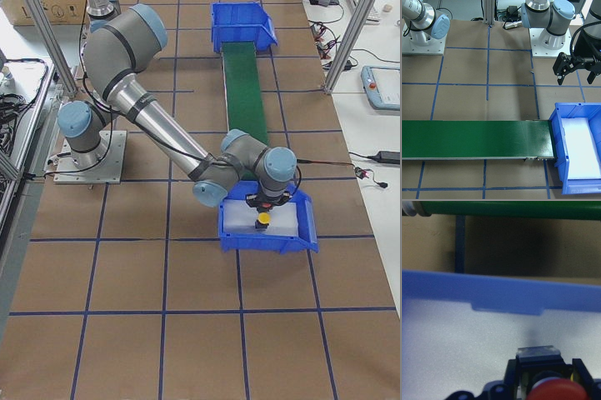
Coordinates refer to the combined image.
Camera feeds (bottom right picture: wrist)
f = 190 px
Say whether the red button at (556, 388) is less than 24 millimetres from the pincer tips. Write 1 for yes and 0 for no.
0
